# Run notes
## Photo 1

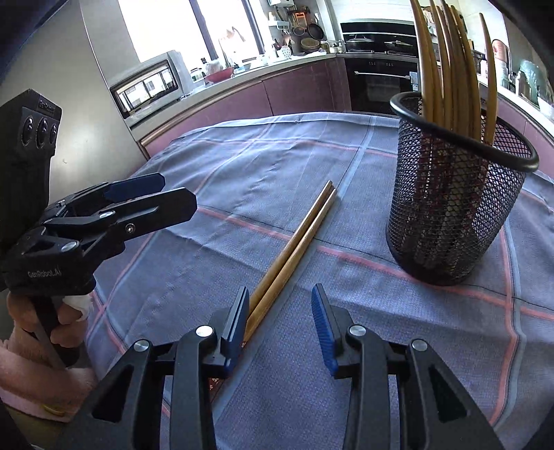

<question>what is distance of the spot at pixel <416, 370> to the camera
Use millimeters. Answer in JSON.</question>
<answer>{"result_mm": 52}</answer>
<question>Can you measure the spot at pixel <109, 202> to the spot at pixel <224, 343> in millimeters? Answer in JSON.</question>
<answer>{"result_mm": 158}</answer>
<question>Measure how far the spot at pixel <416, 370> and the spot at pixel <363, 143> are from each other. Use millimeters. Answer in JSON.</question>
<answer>{"result_mm": 252}</answer>
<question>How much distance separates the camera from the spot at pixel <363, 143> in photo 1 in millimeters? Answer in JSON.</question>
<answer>{"result_mm": 232}</answer>
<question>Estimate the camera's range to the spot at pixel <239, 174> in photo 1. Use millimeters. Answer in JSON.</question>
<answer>{"result_mm": 246}</answer>
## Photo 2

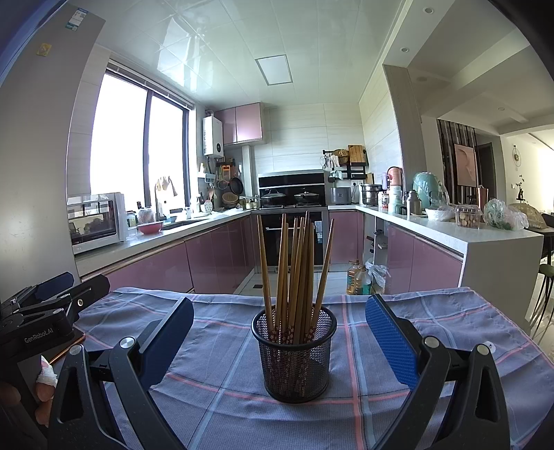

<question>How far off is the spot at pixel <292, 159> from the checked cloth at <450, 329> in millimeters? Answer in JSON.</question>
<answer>{"result_mm": 2920}</answer>
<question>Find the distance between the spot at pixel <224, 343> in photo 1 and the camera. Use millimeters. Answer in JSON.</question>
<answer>{"result_mm": 74}</answer>
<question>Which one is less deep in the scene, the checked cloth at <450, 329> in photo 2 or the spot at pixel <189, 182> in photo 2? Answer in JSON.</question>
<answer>{"result": "checked cloth at <450, 329> in photo 2"}</answer>
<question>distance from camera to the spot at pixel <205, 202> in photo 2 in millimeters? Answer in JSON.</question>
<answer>{"result_mm": 2390}</answer>
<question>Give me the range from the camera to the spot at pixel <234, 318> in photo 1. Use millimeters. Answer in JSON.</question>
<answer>{"result_mm": 88}</answer>
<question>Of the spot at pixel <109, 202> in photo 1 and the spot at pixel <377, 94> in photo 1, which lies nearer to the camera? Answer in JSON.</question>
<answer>{"result": "spot at pixel <109, 202> in photo 1"}</answer>
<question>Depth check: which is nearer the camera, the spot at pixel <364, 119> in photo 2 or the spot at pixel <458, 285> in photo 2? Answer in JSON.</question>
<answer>{"result": "spot at pixel <458, 285> in photo 2"}</answer>
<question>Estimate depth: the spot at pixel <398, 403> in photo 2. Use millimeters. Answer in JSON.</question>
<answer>{"result_mm": 155}</answer>
